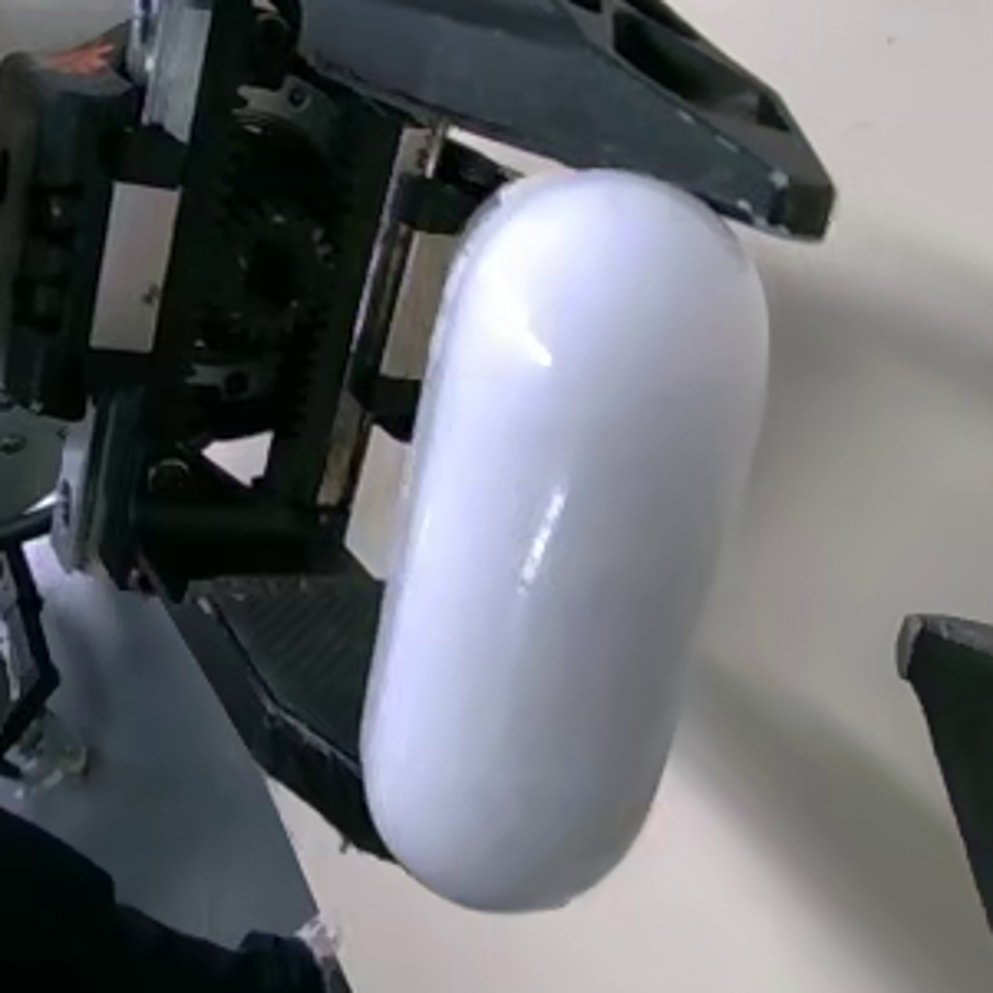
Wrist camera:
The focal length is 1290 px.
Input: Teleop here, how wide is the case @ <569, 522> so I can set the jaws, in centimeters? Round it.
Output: around 2 cm
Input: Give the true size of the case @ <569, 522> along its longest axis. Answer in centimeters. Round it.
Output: around 5 cm
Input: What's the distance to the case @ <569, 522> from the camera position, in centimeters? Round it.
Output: around 8 cm
